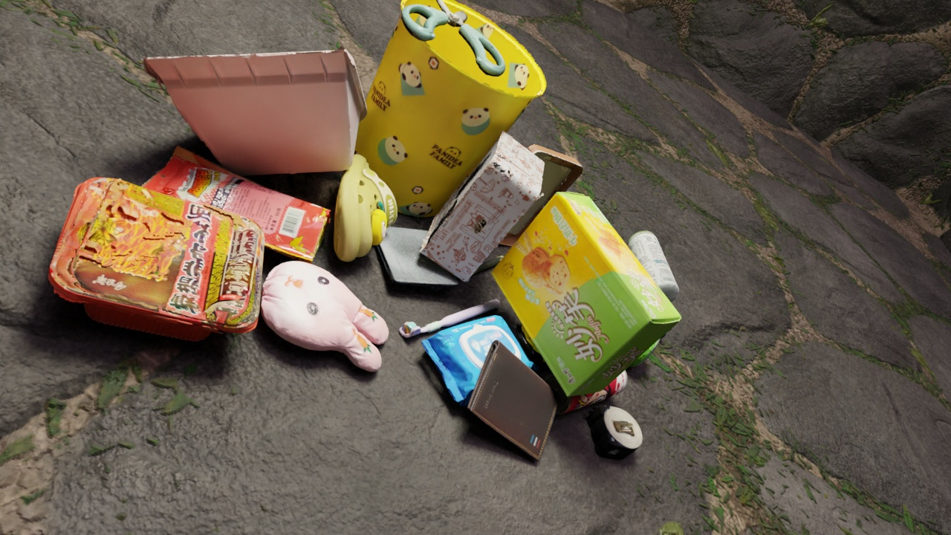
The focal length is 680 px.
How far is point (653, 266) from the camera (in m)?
1.225
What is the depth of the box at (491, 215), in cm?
98.0
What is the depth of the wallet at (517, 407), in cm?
81.4
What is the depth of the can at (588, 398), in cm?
92.2
